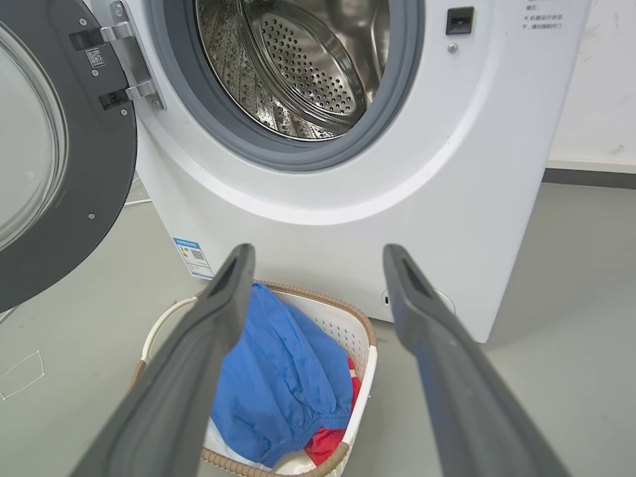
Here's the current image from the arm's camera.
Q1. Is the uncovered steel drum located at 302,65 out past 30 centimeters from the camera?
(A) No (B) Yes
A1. B

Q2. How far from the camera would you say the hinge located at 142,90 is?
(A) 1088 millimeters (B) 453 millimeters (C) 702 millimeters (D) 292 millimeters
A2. B

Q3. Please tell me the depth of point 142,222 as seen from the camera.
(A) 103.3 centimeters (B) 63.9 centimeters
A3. A

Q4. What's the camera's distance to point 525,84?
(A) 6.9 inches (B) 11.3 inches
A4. B

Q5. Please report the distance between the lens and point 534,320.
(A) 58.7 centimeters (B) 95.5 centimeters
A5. A

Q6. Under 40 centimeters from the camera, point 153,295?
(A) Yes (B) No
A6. B

